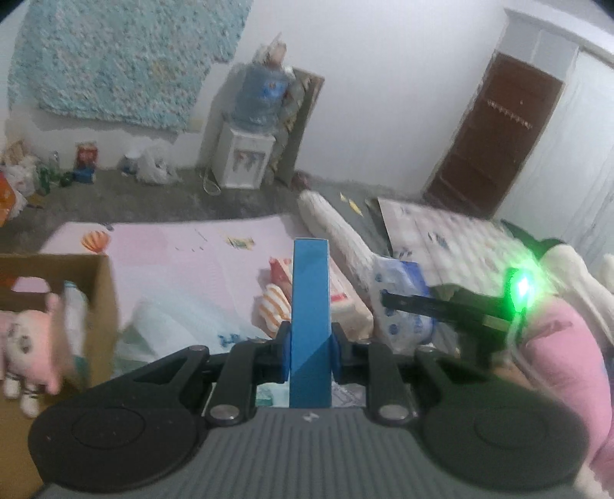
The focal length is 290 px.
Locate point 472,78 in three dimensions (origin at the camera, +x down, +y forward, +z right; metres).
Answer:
(-1.731, 1.959, 1.533)

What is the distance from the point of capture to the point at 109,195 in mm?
1218

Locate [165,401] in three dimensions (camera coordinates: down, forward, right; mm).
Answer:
(36, 61, -37)

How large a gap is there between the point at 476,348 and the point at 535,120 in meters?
2.65

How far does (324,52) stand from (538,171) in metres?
2.02

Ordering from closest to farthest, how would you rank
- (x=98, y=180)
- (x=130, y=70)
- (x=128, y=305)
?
(x=128, y=305) < (x=130, y=70) < (x=98, y=180)

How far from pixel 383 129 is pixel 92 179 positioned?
6.897ft

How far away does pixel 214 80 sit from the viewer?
1351 mm

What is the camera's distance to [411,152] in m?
2.36

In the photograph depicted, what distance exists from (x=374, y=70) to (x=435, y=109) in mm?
795

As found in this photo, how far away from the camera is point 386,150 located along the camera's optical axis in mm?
2223

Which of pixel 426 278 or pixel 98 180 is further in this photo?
pixel 98 180

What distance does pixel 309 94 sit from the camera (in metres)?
1.53

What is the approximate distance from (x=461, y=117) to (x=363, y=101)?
121.8cm

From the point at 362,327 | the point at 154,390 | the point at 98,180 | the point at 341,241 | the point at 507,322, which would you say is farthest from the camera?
the point at 98,180

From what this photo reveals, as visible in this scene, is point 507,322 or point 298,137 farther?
point 298,137

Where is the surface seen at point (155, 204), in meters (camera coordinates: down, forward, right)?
(-0.298, 1.310, -0.797)

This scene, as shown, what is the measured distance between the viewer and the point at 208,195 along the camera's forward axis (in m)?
1.53

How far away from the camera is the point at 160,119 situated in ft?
4.44

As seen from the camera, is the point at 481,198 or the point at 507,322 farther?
the point at 481,198

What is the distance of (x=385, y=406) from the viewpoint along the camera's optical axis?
0.209 feet

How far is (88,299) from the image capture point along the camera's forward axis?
0.917ft

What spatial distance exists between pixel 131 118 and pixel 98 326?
157.6cm
